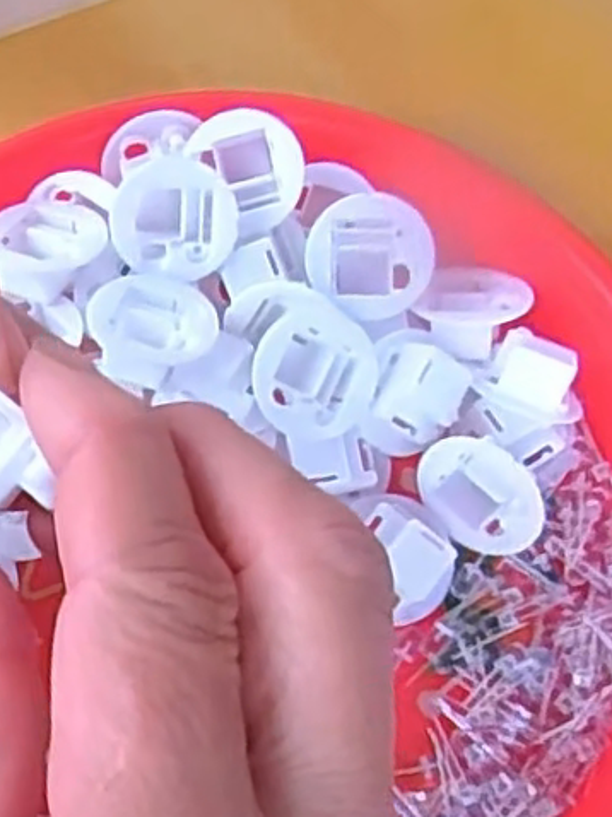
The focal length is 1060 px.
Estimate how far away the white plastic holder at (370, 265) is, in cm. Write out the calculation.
Edges: (304, 256), (435, 256)
Real size ≈ 3.5 cm
Apparent size = 435 - 304 = 131 px
Distance from the camera = focal length · real size / apparent size = 1060 · 3.5 / 131 = 28.3 cm
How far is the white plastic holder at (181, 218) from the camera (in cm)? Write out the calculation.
Edges: (109, 218), (238, 218)
Real size ≈ 3.5 cm
Apparent size = 238 - 109 = 129 px
Distance from the camera = focal length · real size / apparent size = 1060 · 3.5 / 129 = 28.8 cm
